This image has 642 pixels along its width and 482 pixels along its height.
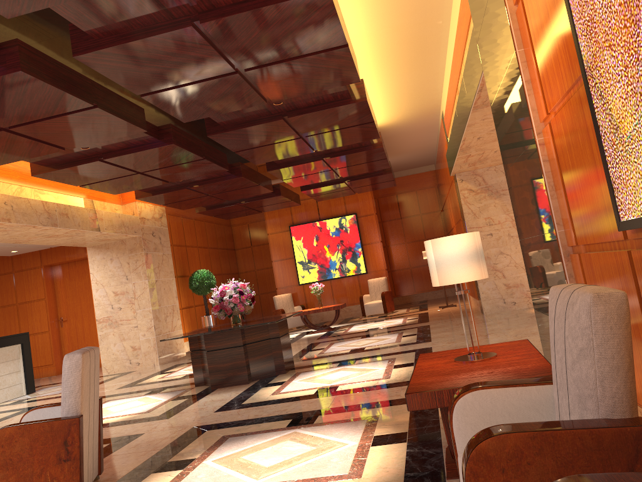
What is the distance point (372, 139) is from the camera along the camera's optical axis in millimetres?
9151

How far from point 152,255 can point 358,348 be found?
5543 mm

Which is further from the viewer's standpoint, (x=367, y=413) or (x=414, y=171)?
(x=414, y=171)

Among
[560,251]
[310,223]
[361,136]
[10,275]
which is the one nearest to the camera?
[560,251]

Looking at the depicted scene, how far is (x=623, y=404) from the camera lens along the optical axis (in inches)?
67.0

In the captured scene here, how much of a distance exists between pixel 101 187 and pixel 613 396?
8.85 meters

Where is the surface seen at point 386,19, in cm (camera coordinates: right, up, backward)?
(81, 247, -688)

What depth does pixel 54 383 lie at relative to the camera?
38.0ft

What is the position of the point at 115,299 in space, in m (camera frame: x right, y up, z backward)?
(-4.39, -1.72, -11.83)

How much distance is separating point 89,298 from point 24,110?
9287mm

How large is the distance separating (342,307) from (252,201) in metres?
3.28

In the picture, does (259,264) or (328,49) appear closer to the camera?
(328,49)

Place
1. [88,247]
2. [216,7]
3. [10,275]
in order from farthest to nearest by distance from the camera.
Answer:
[10,275]
[88,247]
[216,7]

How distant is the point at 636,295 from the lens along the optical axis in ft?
8.09

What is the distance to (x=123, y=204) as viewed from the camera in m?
12.0

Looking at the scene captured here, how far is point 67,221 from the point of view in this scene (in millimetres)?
9403

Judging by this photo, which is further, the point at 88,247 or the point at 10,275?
the point at 10,275

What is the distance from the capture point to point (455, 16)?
674 cm

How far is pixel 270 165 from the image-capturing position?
402 inches

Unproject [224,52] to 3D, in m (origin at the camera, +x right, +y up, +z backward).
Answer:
(-0.87, 1.50, -5.01)

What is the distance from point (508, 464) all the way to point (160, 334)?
11.0 metres

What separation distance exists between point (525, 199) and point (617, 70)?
2.21m

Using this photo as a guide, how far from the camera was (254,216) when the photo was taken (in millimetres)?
18647
